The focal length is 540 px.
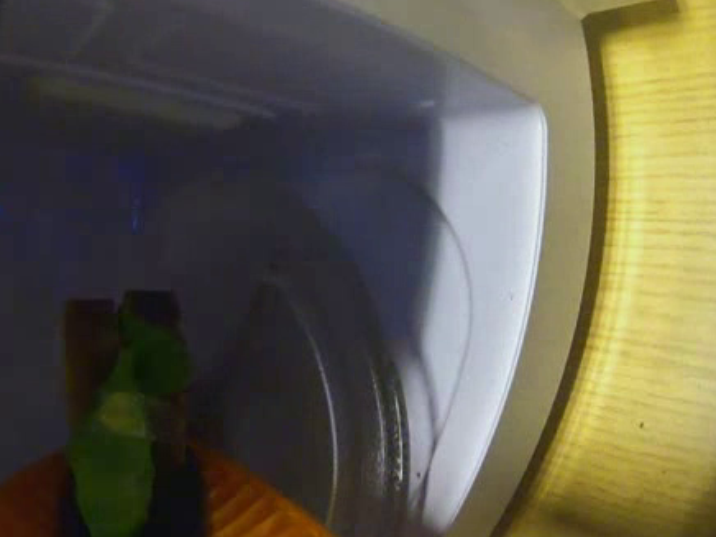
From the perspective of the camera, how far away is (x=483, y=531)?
0.149m

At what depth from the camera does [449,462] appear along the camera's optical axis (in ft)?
0.451

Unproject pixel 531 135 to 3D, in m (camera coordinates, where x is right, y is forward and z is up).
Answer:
(0.047, 0.131, 0.036)

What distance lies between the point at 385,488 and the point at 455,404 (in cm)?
3.4

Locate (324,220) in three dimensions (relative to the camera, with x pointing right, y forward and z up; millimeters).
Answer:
(-11, 177, 18)

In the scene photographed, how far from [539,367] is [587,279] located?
0.040m

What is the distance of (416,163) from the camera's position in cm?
15.8

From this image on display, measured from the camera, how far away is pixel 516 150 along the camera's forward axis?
0.442 feet

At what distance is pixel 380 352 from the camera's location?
15.7 cm

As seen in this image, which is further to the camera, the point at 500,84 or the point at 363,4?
the point at 500,84

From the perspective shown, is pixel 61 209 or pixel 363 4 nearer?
pixel 363 4

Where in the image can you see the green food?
(119, 452)

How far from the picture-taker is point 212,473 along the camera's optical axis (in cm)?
11.7

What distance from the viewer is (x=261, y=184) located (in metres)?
0.198

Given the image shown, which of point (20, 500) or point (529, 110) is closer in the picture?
point (20, 500)

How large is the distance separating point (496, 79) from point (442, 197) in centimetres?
4.5

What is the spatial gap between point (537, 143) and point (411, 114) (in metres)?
0.042

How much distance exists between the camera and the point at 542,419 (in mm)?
145
